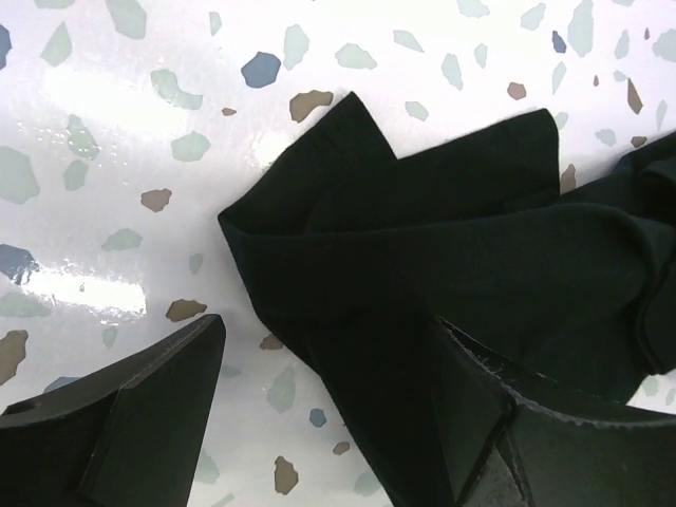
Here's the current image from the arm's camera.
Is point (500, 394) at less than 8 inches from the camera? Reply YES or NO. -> YES
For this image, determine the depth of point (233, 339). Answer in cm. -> 17.1 centimetres
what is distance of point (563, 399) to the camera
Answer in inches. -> 3.0 inches
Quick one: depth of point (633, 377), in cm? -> 20.4 centimetres
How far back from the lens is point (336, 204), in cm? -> 16.8 centimetres
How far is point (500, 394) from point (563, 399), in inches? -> 0.4 inches
